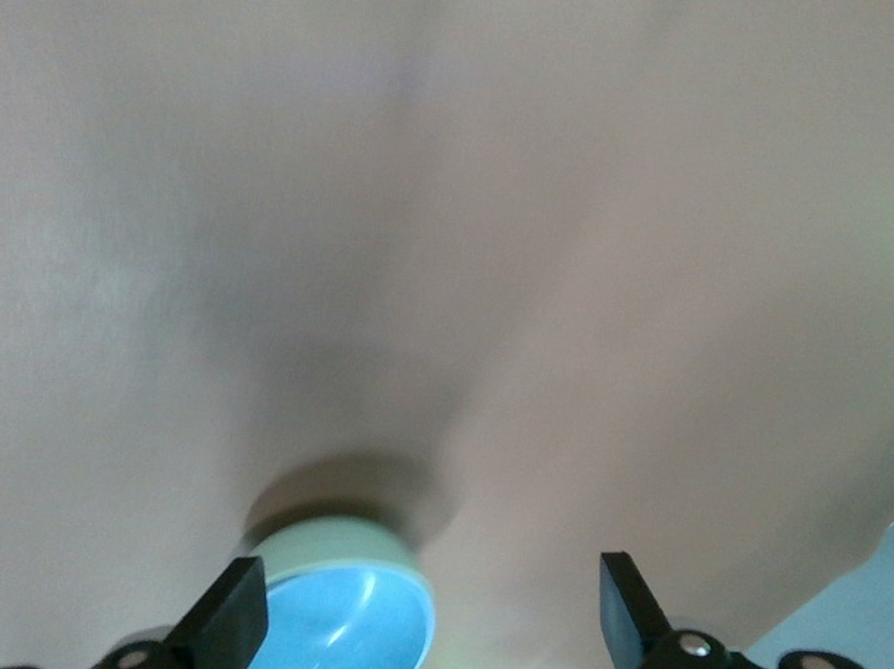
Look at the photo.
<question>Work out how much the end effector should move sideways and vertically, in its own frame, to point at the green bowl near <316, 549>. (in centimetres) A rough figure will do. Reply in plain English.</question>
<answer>To center the green bowl near <316, 549> on the tool axis, the gripper moves 8 centimetres left and 7 centimetres down.</answer>
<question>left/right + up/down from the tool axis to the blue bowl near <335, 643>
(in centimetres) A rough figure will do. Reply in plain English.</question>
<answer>Aligning the claw with the blue bowl near <335, 643> in the tool frame takes 9 centimetres left and 17 centimetres down.</answer>
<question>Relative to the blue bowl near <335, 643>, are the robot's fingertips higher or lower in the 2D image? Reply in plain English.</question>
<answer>The robot's fingertips are higher in the 2D image.</answer>
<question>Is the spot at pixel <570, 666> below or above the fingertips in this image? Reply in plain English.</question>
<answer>In the image, the spot at pixel <570, 666> is below the fingertips.</answer>
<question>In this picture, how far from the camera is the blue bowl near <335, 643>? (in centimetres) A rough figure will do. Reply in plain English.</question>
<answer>The blue bowl near <335, 643> is at a depth of 40 centimetres.</answer>
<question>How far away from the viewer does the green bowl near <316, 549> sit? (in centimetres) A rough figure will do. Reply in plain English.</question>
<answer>The camera sees the green bowl near <316, 549> at a depth of 33 centimetres.</answer>
